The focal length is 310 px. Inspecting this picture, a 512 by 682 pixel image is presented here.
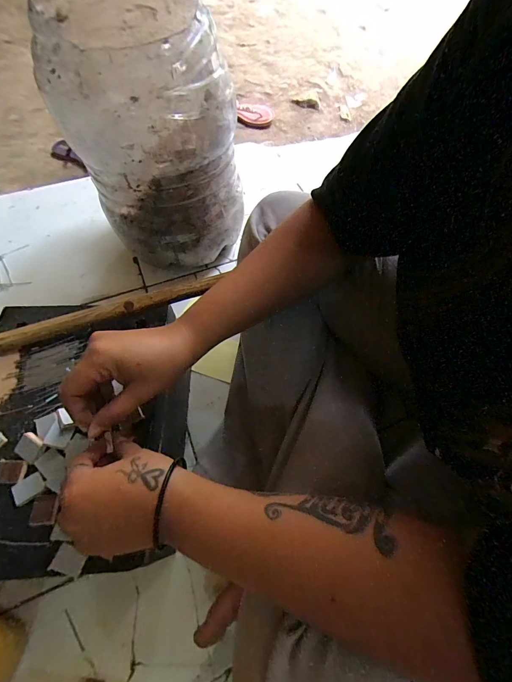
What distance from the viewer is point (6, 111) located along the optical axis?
3.695ft

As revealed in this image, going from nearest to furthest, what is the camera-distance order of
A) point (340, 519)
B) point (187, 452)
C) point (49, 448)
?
1. point (340, 519)
2. point (49, 448)
3. point (187, 452)

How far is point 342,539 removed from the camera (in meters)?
0.191

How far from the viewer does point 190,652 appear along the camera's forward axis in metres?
0.342

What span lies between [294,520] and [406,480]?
6.39 inches

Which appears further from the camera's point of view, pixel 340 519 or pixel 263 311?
pixel 263 311

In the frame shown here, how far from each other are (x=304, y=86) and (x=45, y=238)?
105.1cm

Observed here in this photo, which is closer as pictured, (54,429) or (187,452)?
(54,429)

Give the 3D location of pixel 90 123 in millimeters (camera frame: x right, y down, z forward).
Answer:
(-185, -246, 364)

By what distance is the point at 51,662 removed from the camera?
339 mm

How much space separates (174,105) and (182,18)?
20.1cm

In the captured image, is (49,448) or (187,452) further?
(187,452)

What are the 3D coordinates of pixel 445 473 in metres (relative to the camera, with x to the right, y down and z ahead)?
(0.192, 0.134, 0.294)

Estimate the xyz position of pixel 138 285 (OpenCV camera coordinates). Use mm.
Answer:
(-217, -104, 595)

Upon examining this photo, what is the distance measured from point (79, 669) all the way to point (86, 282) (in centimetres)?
53.9

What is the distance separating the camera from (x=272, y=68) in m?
1.223

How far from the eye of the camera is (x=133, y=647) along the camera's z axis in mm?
349

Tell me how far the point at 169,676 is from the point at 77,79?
0.632 metres

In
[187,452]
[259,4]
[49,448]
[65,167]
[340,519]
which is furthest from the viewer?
[259,4]

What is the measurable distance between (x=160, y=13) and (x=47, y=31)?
0.648 feet

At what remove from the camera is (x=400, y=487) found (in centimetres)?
30.0

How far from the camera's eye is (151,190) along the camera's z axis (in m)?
0.439

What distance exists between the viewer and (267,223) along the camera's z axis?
1.251 ft
